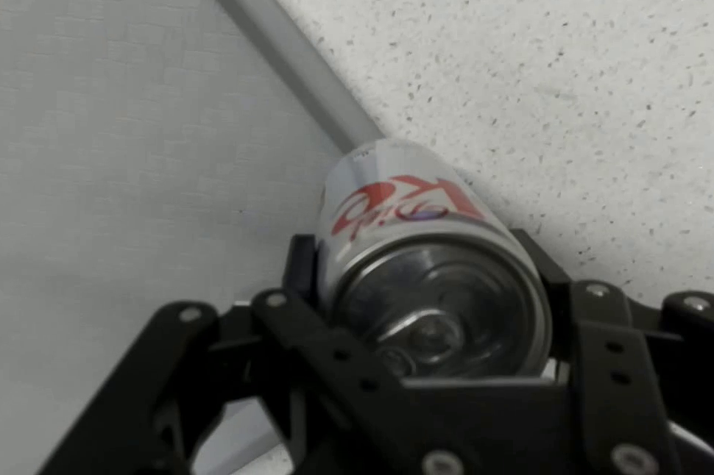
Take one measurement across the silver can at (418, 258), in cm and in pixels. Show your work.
True size ≈ 5.3 cm
Opposite edges: (319, 258), (528, 258)
Size in pixels = 528 - 319 = 209 px
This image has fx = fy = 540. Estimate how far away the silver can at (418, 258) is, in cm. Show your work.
Depth = focal length · true size / size in pixels = 540 · 5.3 / 209 = 13.7 cm
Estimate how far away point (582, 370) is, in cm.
9.2
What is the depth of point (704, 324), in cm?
11.1
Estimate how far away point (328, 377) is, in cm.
9.0
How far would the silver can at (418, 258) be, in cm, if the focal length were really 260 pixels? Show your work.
Depth = focal length · true size / size in pixels = 260 · 5.3 / 209 = 6.6 cm
